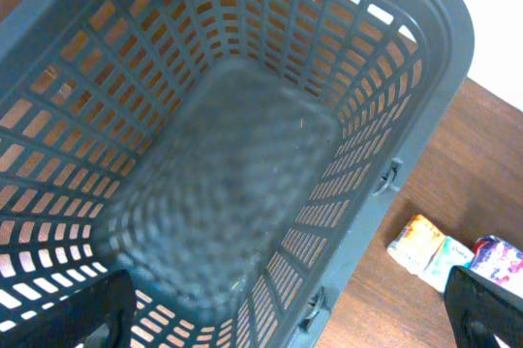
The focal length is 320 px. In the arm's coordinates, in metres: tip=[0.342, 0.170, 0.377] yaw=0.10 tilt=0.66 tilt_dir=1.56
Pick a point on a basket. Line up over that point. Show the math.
Basket: pixel (224, 184)
Going straight down, the gripper lands at: (271, 248)
Gap right in the image ~ -0.071 m
Gap up in the image ~ 0.093 m
Image right, in the arm's axes = (cos(yaw), sin(yaw)) = (cos(0.10), sin(0.10)) = (0.995, 0.100)
Image up, in the arm's axes = (-sin(yaw), cos(yaw)) = (-0.100, 0.995)
Move = gap right * image right + gap up * image up = -0.071 * (0.995, 0.100) + 0.093 * (-0.100, 0.995) = (-0.080, 0.085) m
Goal = tip + move = (0.342, 0.170) + (-0.080, 0.085) = (0.262, 0.255) m
Distance to move = sqrt((-0.080)**2 + 0.085**2) = 0.117 m
Lined up already (within 0.02 m)? 0.117 >= 0.02, so no
